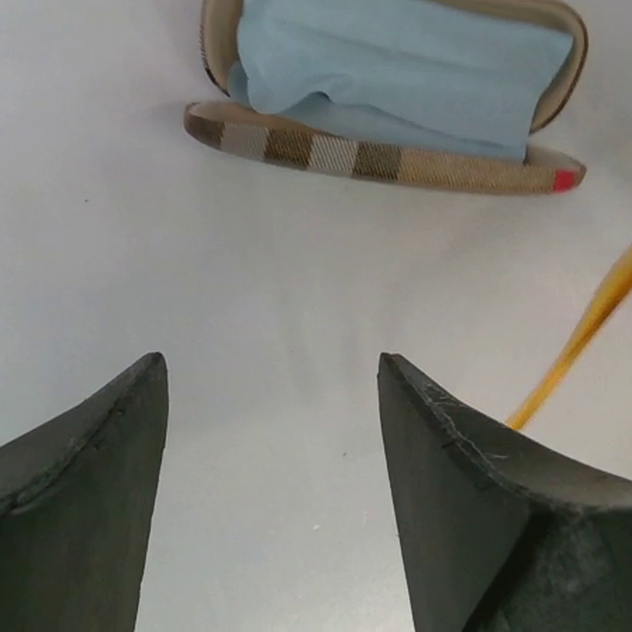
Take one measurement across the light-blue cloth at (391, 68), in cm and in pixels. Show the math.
Real size ≈ 13.2 cm
Edge pixels: (237, 40), (539, 96)
Size in the image = √((539 − 237)² + (96 − 40)²) = 307 px
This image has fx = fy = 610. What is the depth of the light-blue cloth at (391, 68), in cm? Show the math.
Depth = focal length × real size / size in the image = 610 × 13.2 / 307 = 26.2 cm
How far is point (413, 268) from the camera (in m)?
0.27
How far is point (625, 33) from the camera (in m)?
0.30
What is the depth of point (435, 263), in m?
0.27
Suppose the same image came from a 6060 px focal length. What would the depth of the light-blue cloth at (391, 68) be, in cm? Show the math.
Depth = focal length × real size / size in the image = 6060 × 13.2 / 307 = 260.6 cm
